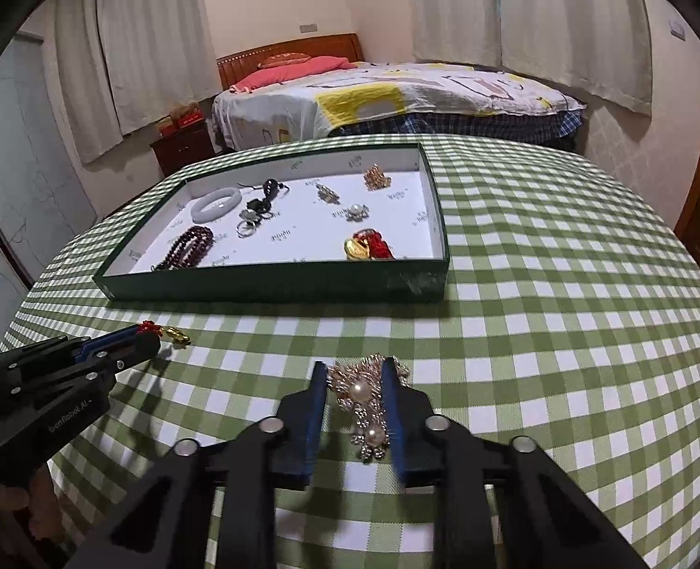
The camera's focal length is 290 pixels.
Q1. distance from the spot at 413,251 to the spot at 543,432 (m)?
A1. 0.153

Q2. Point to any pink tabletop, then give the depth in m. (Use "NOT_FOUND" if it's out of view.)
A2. NOT_FOUND

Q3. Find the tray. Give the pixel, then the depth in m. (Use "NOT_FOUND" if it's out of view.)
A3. 267,280, 0.179 m

